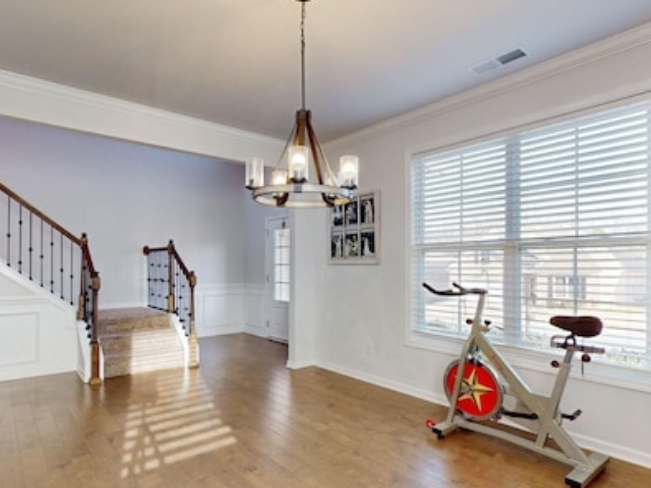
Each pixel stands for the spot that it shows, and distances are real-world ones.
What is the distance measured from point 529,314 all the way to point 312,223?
2.74 meters

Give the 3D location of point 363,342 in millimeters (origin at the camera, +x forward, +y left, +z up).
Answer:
(4738, -414, -1116)

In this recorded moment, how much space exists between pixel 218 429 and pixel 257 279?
4.56 meters

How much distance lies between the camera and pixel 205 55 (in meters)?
3.11

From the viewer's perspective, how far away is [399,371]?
14.2 feet

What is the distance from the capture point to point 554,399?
110 inches

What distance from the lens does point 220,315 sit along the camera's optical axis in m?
7.58

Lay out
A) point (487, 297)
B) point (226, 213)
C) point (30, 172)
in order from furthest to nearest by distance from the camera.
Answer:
point (226, 213)
point (30, 172)
point (487, 297)

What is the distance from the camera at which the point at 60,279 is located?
5962mm

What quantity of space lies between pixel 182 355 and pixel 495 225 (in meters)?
3.92

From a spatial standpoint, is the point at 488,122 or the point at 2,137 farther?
the point at 2,137

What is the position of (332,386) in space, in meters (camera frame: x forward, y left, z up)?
(4.43, -0.06, -1.53)

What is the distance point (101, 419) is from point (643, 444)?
4.00m

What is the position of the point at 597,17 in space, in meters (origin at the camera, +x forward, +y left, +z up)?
(2.79, -1.68, 1.40)

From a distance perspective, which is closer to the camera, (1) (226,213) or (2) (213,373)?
(2) (213,373)

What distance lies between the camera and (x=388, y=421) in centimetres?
351

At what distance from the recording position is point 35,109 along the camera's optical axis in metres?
3.47

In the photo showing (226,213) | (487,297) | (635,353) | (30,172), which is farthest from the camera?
(226,213)

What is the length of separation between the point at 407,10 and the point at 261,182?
4.48 feet

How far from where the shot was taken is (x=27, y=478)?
7.93 ft

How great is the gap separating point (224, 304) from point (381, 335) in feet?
13.1

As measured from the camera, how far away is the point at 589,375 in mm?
3075

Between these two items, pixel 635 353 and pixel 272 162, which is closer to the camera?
pixel 635 353
